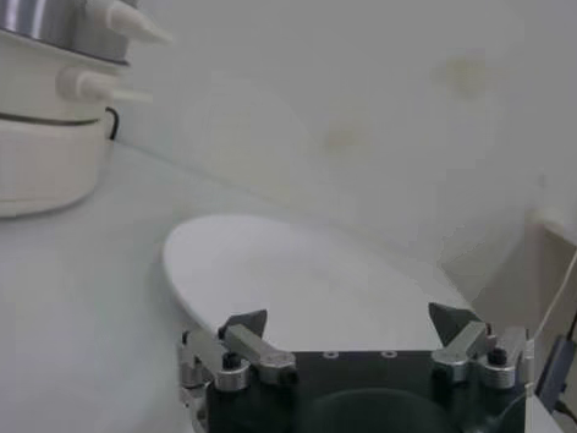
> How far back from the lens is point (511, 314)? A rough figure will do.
0.74 meters.
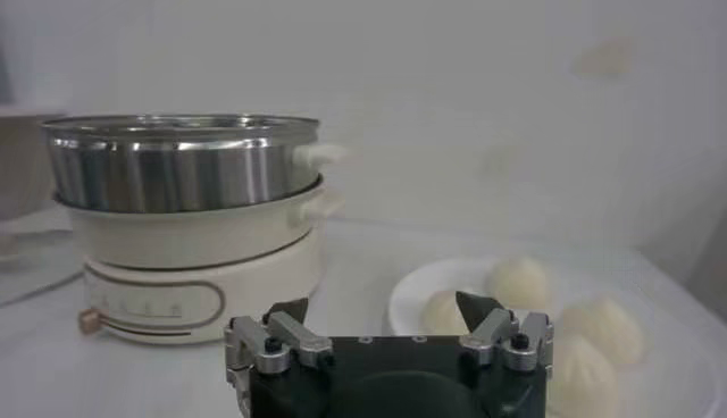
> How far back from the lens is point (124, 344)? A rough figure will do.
0.38 meters.
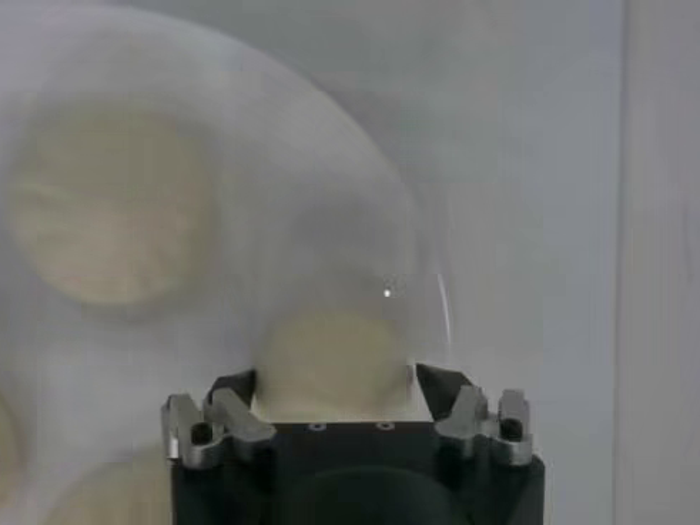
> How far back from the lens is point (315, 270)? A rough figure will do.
0.23 meters.
